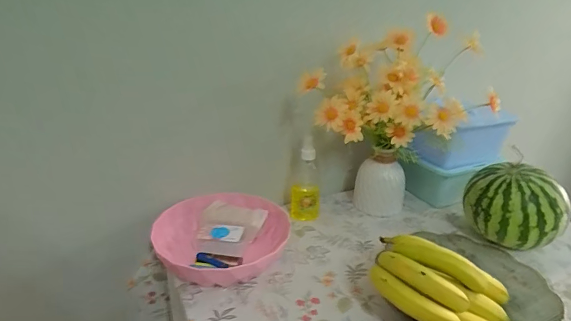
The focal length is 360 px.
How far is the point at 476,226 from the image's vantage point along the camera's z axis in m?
0.692

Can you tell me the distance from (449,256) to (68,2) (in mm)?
556

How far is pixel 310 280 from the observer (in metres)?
0.605

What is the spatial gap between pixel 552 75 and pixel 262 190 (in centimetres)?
118.6

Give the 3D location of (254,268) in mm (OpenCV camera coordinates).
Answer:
(-48, 166, 563)

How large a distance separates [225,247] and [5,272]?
0.425 m

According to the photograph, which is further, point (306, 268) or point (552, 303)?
point (306, 268)

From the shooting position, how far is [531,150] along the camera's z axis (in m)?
1.416

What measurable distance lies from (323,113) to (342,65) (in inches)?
4.89

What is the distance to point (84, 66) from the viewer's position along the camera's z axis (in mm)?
468

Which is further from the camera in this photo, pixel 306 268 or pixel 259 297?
pixel 306 268

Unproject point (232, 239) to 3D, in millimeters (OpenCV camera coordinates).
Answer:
(-95, 142, 653)

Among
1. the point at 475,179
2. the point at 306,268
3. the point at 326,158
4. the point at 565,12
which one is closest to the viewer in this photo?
the point at 306,268

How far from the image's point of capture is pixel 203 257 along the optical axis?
63.4 cm

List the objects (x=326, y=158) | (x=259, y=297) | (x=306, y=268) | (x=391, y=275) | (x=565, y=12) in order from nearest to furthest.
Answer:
(x=391, y=275)
(x=259, y=297)
(x=306, y=268)
(x=326, y=158)
(x=565, y=12)

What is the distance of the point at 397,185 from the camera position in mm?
789

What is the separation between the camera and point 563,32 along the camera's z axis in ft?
3.986

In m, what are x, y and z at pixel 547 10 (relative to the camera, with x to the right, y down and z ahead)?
(0.828, -0.473, 1.151)

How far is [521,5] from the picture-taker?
1104 mm

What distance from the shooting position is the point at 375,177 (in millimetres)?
787

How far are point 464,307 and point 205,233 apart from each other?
1.391 ft

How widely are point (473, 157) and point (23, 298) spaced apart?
0.987 metres

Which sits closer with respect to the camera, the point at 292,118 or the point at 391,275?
the point at 391,275
